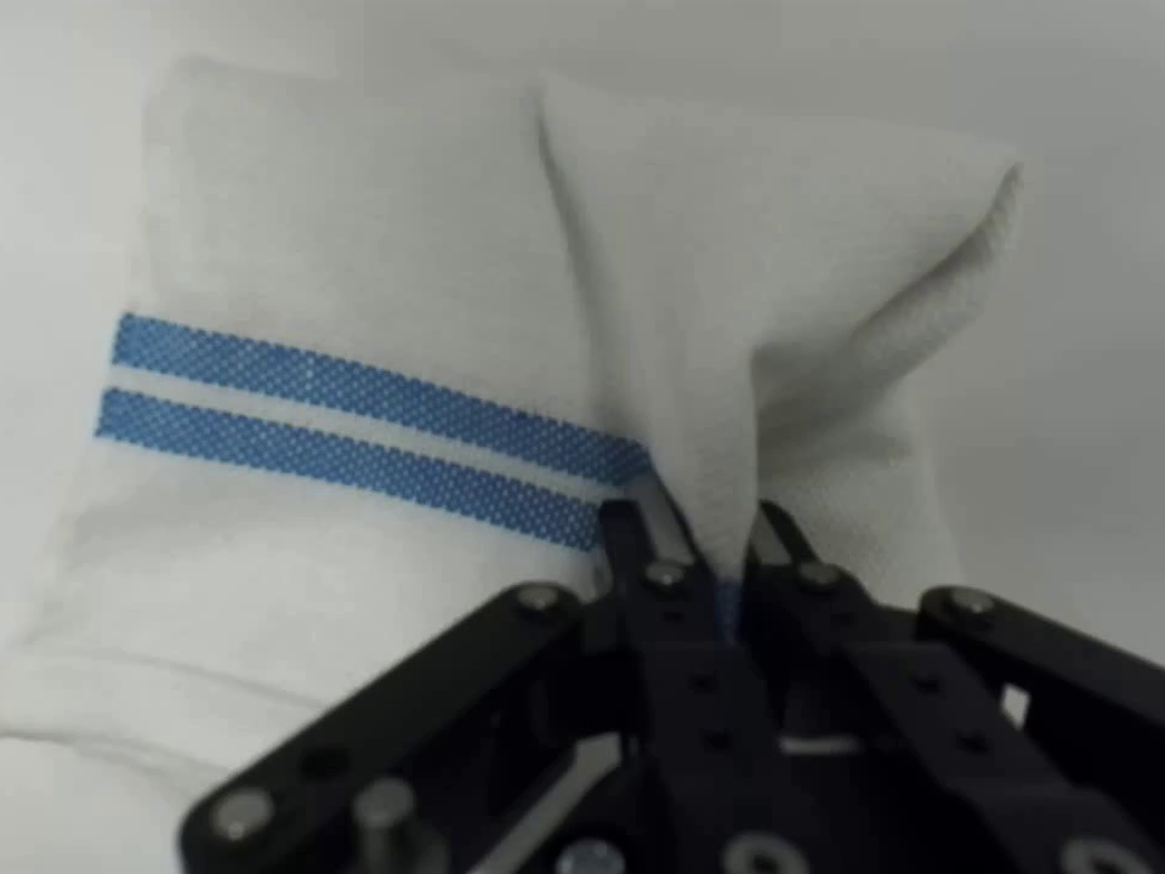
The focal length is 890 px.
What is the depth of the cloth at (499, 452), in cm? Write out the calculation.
Real size ≈ 17.1 cm
Edge pixels: (104, 397), (934, 513)
Apparent size = sqrt((934 - 104)^2 + (513 - 397)^2) = 838 px
Depth = focal length * real size / apparent size = 890 * 17.1 / 838 = 18.2 cm
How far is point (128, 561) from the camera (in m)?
0.190
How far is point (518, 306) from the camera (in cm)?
17.8
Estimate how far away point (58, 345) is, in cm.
20.9
